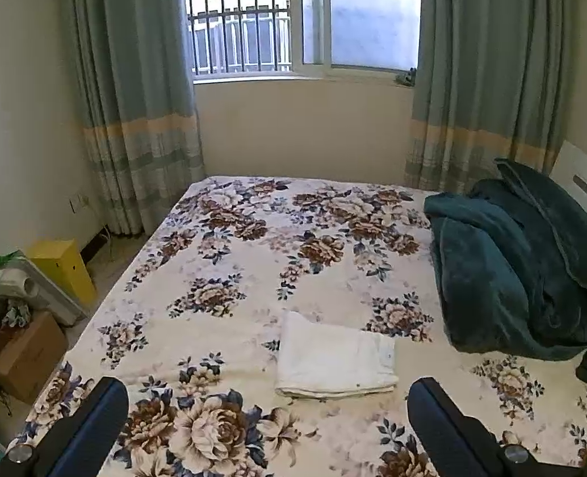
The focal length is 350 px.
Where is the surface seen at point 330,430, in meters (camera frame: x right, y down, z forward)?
(0.080, 0.383, 0.624)

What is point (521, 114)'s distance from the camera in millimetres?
1349

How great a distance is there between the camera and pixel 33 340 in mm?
1081

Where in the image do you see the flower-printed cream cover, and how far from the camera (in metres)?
(241, 256), 1.101 metres

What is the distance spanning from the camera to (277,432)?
0.613 meters

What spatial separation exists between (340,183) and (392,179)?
36.0 cm

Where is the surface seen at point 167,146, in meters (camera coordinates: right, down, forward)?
(-0.659, -0.504, 1.724)

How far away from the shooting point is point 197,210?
4.468 feet

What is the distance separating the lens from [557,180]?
1.352m

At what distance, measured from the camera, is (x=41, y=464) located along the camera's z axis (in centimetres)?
6.1

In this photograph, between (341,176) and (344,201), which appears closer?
(344,201)

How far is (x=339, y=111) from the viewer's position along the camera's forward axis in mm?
1597

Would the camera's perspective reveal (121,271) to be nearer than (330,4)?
No

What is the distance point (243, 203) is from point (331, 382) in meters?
0.886

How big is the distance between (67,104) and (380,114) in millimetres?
1653

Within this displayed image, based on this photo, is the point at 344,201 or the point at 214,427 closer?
the point at 214,427

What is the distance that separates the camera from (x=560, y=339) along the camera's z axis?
0.714m

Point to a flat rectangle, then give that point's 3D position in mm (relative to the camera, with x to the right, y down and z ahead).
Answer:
(337,363), at (102, 277, 740)

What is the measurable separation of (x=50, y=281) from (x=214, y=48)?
1.465 meters
